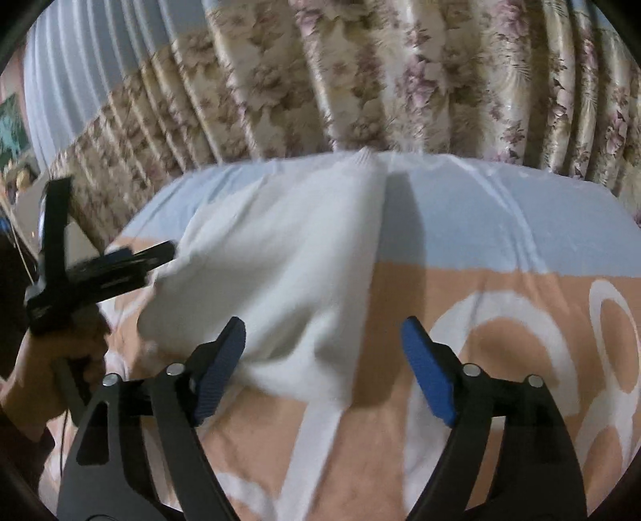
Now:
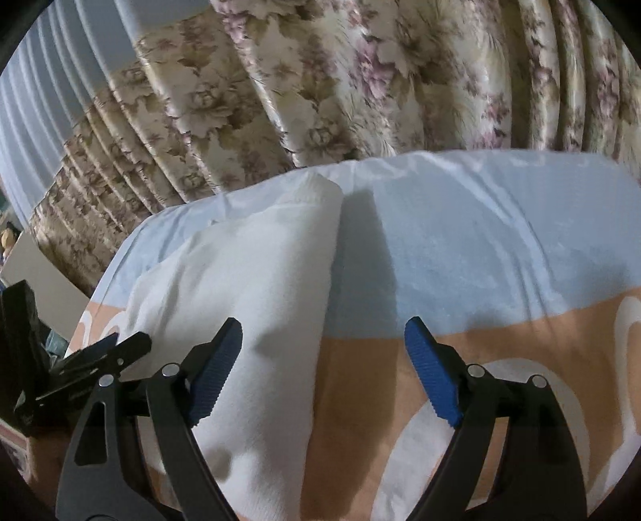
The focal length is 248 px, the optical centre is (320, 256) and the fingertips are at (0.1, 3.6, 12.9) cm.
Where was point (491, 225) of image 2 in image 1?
[496, 209]
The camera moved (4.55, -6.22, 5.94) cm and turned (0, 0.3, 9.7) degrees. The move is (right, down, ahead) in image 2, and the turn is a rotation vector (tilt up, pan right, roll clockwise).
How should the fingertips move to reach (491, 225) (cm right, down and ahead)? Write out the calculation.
Same point in image 1: (496, 209)
Lens distortion: too large to triangulate
Depth ≈ 17.9 cm
Right of the camera ≈ 15.0 cm
Down from the camera ≈ -2.7 cm
Offset = (right, down, depth) - fingertips = (15.0, -2.7, 17.9) - (0.1, 3.6, 12.9) = (14.9, -6.3, 5.0) cm
Would the fingertips close on that exact spot? no
